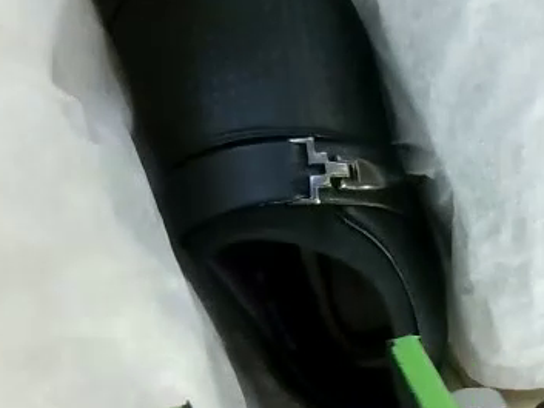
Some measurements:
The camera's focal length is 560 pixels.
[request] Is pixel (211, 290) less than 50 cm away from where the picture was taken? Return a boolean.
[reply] True
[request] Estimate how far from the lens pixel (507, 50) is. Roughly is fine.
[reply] Roughly 18 cm.
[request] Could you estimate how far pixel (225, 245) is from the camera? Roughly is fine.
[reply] Roughly 19 cm.
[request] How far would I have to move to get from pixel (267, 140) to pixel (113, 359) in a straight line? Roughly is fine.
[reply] Roughly 9 cm.
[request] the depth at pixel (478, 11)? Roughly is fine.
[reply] Roughly 18 cm.
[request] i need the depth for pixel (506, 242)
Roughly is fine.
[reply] Roughly 21 cm.
